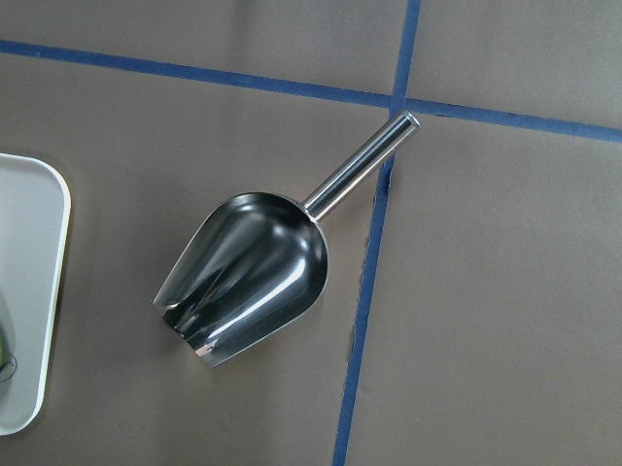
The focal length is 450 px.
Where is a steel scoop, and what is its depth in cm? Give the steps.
Position in the image: (251, 271)
Endpoints: (182, 337), (407, 113)
Apparent size = √((407 - 182)² + (337 - 113)²) = 317 px
Physical size ≈ 23.4 cm
Depth = focal length · physical size / apparent size = 450 · 23.4 / 317 = 33.2 cm
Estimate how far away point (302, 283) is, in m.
0.327
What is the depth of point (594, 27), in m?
0.344
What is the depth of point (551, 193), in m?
0.349
